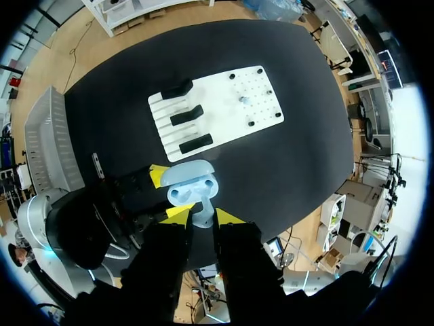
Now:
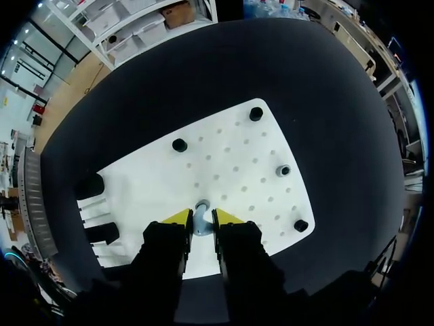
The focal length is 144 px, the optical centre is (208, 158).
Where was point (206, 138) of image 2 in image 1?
[241, 76]
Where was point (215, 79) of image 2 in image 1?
[242, 54]
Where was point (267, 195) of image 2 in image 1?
[263, 100]
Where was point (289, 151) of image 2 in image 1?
[271, 86]
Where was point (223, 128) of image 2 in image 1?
[247, 73]
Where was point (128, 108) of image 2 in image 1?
[197, 56]
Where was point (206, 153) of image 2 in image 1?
[241, 81]
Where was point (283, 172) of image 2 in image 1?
[269, 92]
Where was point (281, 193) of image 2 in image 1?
[269, 100]
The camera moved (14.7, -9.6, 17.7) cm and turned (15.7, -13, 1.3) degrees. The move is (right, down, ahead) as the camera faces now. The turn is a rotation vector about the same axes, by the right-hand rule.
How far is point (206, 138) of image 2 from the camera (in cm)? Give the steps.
In image 1: (241, 76)
Lens distortion: too large to triangulate
Estimated depth ≈ 13.8 cm
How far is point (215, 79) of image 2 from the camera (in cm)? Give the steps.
In image 1: (242, 54)
Lens distortion: too large to triangulate
Estimated depth ≈ 15.3 cm
